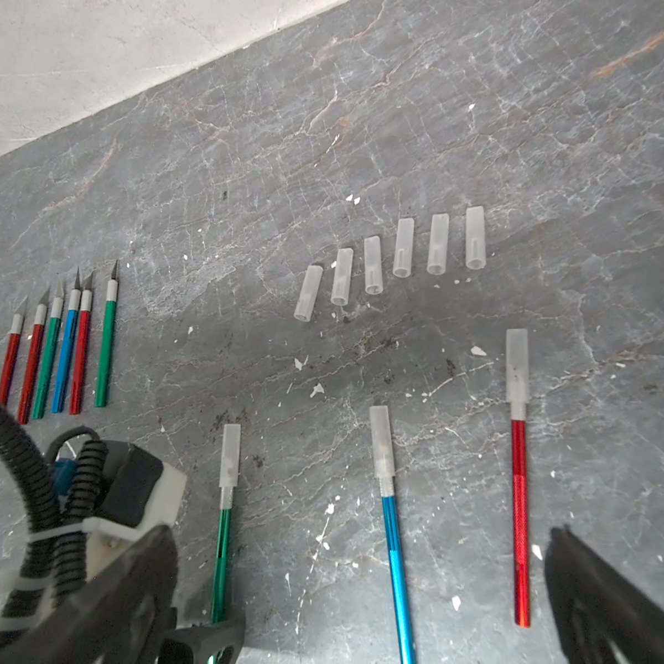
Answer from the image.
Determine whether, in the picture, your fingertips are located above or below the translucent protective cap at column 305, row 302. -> Below.
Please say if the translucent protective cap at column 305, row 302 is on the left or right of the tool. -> Left.
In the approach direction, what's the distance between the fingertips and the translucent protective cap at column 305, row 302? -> 19.4 cm.
